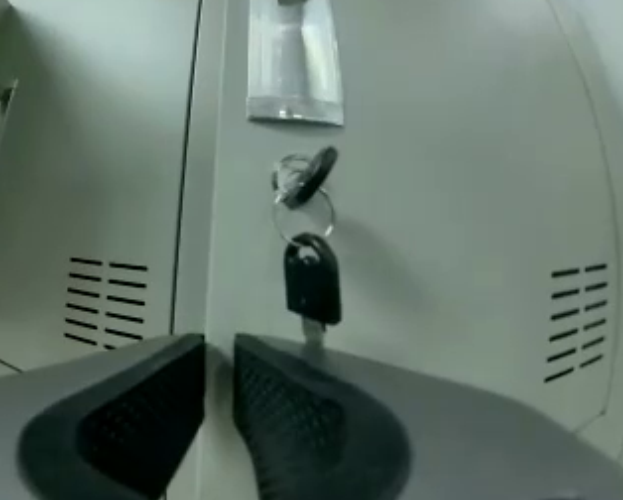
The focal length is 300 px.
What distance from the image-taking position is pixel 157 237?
170 millimetres

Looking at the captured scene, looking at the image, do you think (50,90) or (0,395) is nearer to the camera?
(0,395)

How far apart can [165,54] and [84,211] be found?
13.6 centimetres

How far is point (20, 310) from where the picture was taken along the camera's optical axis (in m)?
0.166

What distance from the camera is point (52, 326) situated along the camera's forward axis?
167mm

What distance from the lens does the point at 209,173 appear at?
171 mm

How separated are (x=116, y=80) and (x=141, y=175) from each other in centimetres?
9.0

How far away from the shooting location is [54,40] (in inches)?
6.72

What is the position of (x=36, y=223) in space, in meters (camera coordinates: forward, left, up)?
(0.168, 0.209, 0.011)

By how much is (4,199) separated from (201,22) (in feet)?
0.763

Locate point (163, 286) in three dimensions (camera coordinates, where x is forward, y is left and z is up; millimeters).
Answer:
(169, 88, -25)

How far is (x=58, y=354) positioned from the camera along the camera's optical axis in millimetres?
166

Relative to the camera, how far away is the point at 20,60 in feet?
0.556

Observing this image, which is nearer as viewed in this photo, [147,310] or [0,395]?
[0,395]

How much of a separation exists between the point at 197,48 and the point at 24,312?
250 millimetres

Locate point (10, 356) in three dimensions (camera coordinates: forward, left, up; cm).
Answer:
(16.4, 23.1, -10.4)

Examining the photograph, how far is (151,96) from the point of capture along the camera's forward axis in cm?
17.2

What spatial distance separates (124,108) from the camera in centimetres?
17.1

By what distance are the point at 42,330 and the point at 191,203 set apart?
0.511ft

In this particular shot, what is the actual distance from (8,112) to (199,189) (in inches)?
9.24
